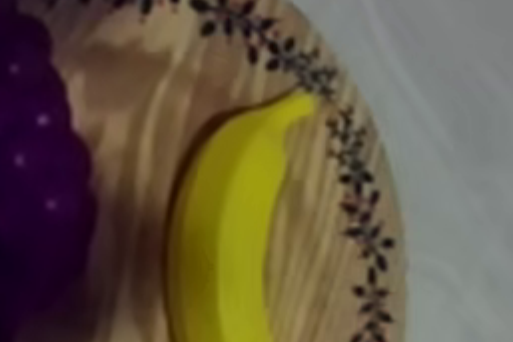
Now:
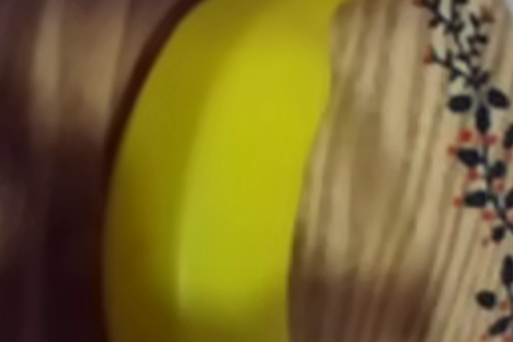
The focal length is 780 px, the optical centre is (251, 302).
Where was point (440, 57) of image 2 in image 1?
[336, 152]
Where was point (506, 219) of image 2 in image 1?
[370, 245]
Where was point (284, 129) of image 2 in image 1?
[265, 184]
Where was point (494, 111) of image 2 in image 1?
[364, 183]
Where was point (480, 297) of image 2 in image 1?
[355, 289]
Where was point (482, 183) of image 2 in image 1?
[357, 223]
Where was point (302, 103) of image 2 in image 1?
[273, 172]
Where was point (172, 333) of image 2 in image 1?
[213, 276]
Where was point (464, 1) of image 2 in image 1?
[350, 122]
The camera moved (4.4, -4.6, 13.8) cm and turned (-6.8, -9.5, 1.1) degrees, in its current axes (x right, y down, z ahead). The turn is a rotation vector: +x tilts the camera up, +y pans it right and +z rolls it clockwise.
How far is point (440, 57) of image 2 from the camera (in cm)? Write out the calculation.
Same point in image 1: (336, 152)
Lens distortion: too large to triangulate
Depth by eye ≈ 16.9 cm
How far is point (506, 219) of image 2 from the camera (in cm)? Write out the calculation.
Same point in image 1: (370, 245)
Lens distortion: too large to triangulate
Depth by eye ≈ 18.8 cm
